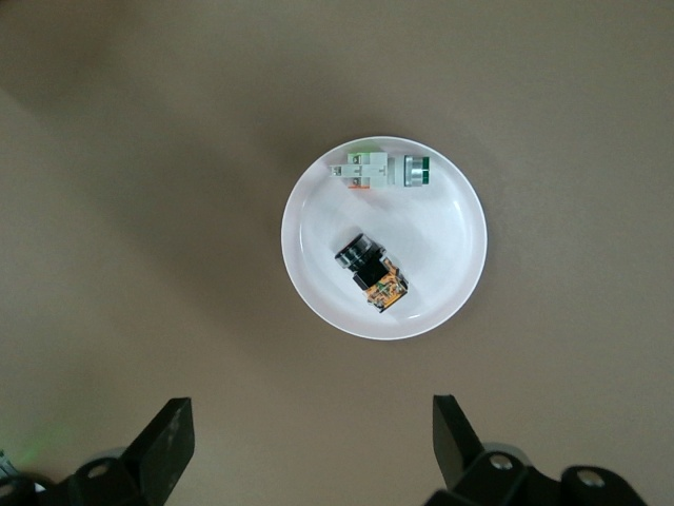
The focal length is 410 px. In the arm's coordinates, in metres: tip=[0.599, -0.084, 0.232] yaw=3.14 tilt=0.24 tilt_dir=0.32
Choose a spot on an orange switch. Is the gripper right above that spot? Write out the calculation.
Orange switch: at (373, 274)
Where the gripper would land: (378, 277)
Gap right in the picture ≈ -0.005 m
Gap up in the picture ≈ 0.002 m
Picture right, in the arm's axes = (cos(yaw), sin(yaw)) = (cos(3.14), sin(3.14)) = (-1.000, 0.002)
Picture up, in the arm's axes = (-sin(yaw), cos(yaw)) = (-0.002, -1.000)
Move = gap right * picture right + gap up * picture up = -0.005 * (-1.000, 0.002) + 0.002 * (-0.002, -1.000) = (0.005, -0.002) m
Goal = tip + move = (0.599, -0.084) + (0.005, -0.002) = (0.604, -0.086) m
Length of the move = sqrt(0.005^2 + (-0.002)^2) = 0.005 m
Lined up (within 0.02 m)? 0.005 < 0.02, so yes
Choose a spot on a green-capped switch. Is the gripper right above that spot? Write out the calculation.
Green-capped switch: at (379, 169)
Where the gripper would land: (378, 277)
Gap right in the picture ≈ 0.002 m
Gap up in the picture ≈ 0.094 m
Picture right, in the arm's axes = (cos(yaw), sin(yaw)) = (cos(3.14), sin(3.14)) = (-1.000, 0.002)
Picture up, in the arm's axes = (-sin(yaw), cos(yaw)) = (-0.002, -1.000)
Move = gap right * picture right + gap up * picture up = 0.002 * (-1.000, 0.002) + 0.094 * (-0.002, -1.000) = (-0.002, -0.094) m
Goal = tip + move = (0.599, -0.084) + (-0.002, -0.094) = (0.597, -0.178) m
Length of the move = sqrt((-0.002)^2 + (-0.094)^2) = 0.094 m
Lined up (within 0.02 m)? 0.094 >= 0.02, so no
